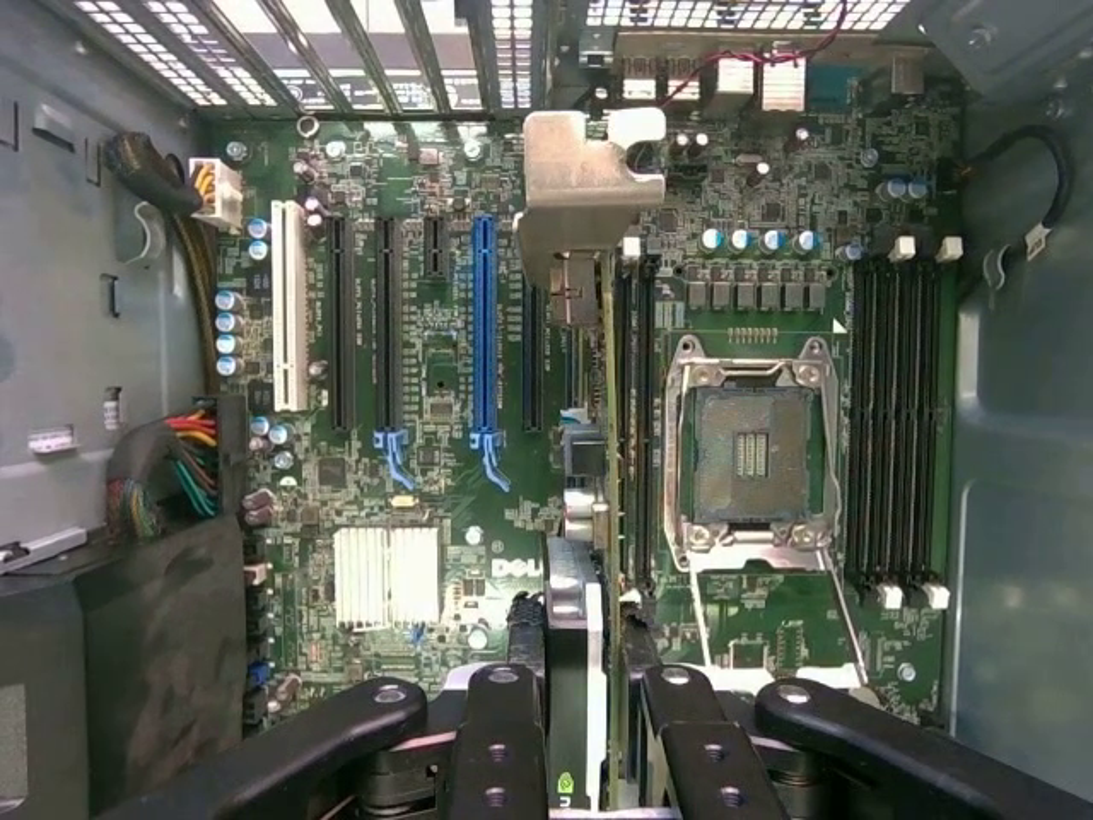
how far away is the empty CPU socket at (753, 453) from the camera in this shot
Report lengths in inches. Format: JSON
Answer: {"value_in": 11.6}
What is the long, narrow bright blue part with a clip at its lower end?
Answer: An expansion card slot
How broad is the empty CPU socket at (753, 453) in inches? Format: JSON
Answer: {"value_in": 2.9}
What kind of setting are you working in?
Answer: Inside an open desktop computer case
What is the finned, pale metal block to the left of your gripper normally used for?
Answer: Cooling a chip
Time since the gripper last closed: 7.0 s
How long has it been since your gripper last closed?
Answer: It has been 7.0 seconds since my gripper last closed.
